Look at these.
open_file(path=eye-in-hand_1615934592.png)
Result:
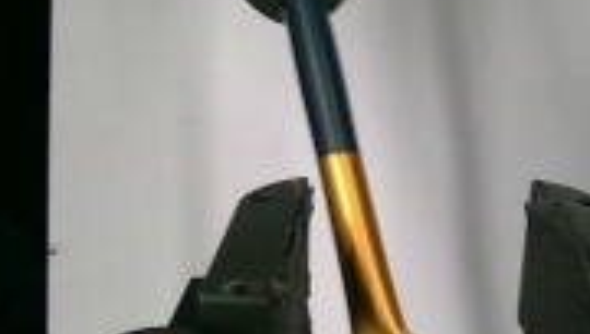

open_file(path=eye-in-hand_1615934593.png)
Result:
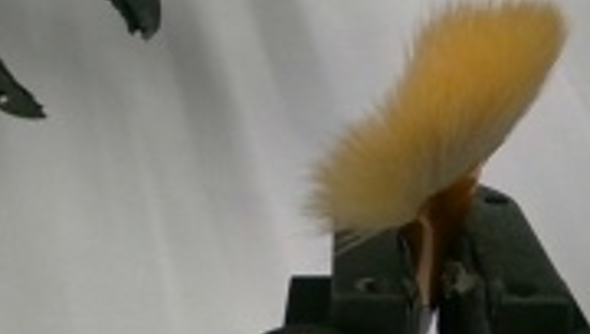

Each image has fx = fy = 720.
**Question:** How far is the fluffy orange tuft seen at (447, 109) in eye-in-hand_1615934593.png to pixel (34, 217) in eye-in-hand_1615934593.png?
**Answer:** Close to 25.7 cm.

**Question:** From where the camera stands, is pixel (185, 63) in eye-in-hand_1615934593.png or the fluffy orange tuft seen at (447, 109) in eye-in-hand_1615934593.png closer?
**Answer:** The fluffy orange tuft seen at (447, 109) in eye-in-hand_1615934593.png is the nearer one.

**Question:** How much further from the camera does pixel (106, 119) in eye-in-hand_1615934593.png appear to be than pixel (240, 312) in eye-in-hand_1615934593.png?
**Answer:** Something like 5.1 cm.

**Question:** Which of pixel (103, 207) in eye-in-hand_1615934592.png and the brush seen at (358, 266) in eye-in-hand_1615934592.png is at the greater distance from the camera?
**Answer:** Pixel (103, 207) in eye-in-hand_1615934592.png is the more distant one.

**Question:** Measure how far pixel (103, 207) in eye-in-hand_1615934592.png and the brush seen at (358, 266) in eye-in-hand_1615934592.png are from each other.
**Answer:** 13.9 cm or so.

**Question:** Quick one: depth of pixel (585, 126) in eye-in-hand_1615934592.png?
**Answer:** Around 22.4 cm.

